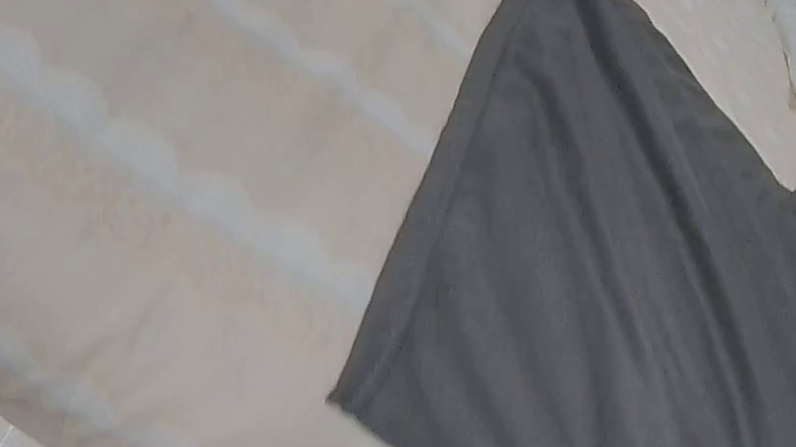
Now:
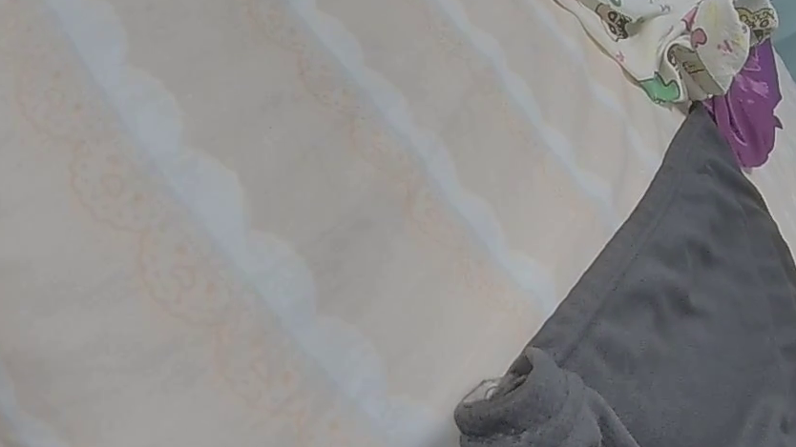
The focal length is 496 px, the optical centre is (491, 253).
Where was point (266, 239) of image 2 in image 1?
[60, 74]
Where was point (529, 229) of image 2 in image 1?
[324, 30]
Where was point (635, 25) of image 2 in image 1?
out of view
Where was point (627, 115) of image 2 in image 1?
out of view
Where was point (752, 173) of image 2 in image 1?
out of view
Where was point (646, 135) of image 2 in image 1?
out of view
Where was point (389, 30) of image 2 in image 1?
out of view
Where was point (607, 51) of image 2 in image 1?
out of view
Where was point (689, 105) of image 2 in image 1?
out of view
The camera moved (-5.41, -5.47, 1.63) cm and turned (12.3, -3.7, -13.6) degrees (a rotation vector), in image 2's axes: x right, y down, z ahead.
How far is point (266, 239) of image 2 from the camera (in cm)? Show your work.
Match in image 1: (60, 74)
Lens distortion: too large to triangulate
Depth by eye ≈ 12.5 cm
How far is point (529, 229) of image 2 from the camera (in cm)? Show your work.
Match in image 1: (324, 30)
Lens distortion: too large to triangulate
Depth by eye ≈ 20.1 cm
